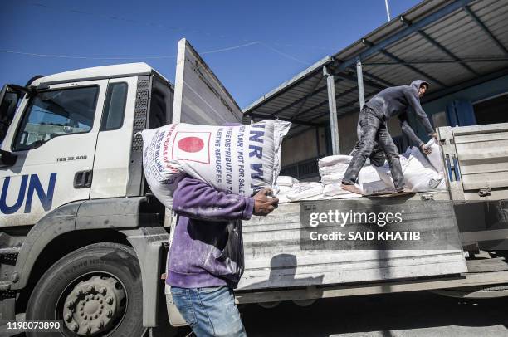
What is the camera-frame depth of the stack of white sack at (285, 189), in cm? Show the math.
Edges: (287, 175), (287, 202)
Actual span parallel to the image plane ≈ 28.3 cm
Apparent span = 202 − 175 = 27 px
Focal length ≈ 290 px
Depth = focal length × actual span / apparent span = 290 × 28.3 / 27 = 304.0 cm
